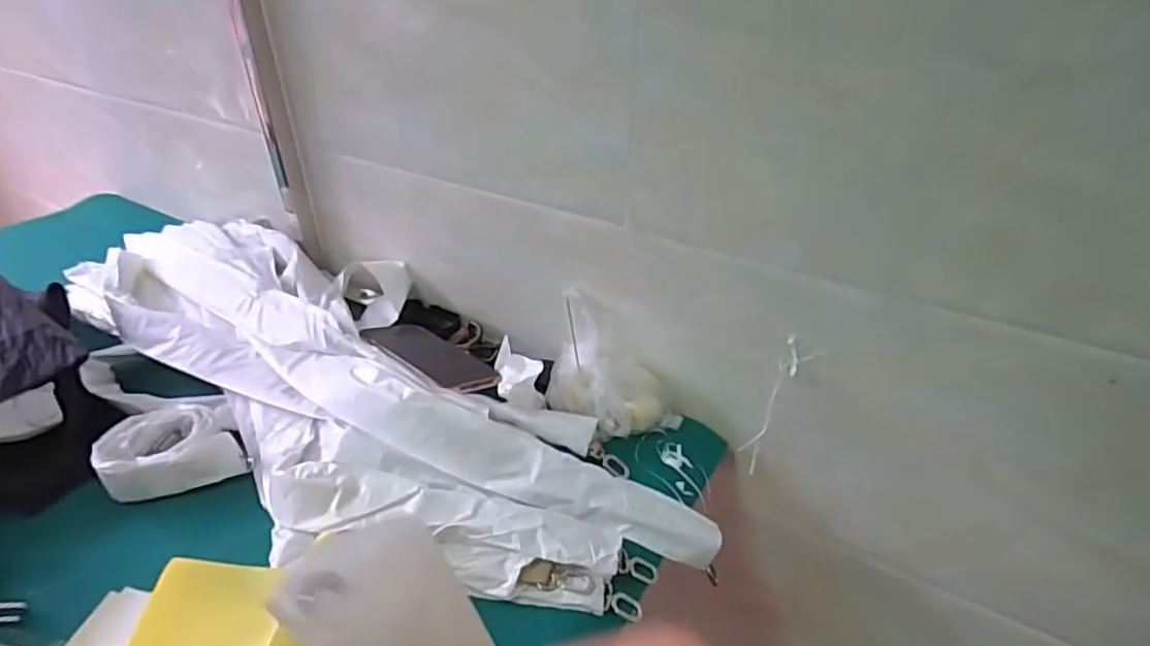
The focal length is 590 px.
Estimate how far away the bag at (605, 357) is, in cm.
60.7
